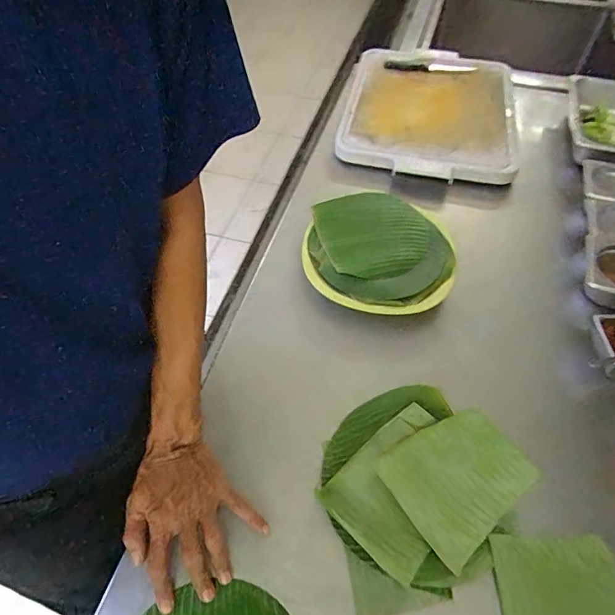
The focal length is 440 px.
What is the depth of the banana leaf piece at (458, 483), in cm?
48.4
